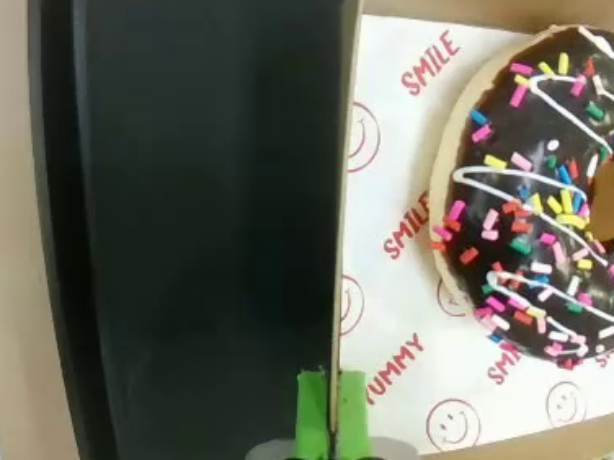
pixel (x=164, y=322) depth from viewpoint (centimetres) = 20.4
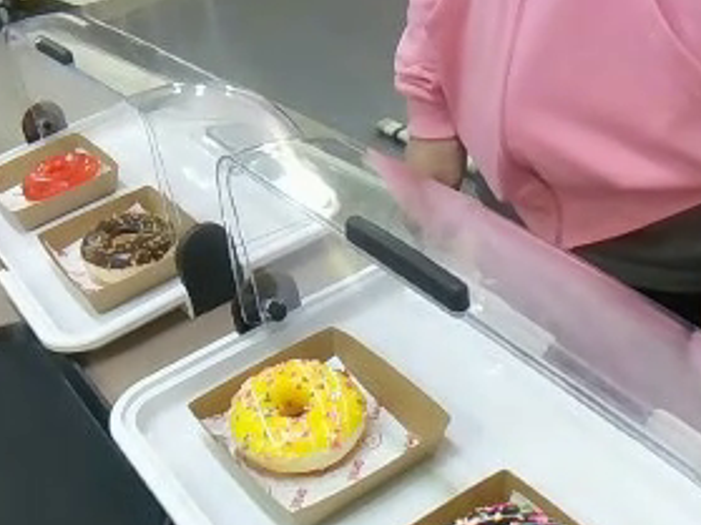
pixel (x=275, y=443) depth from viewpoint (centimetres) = 58.2
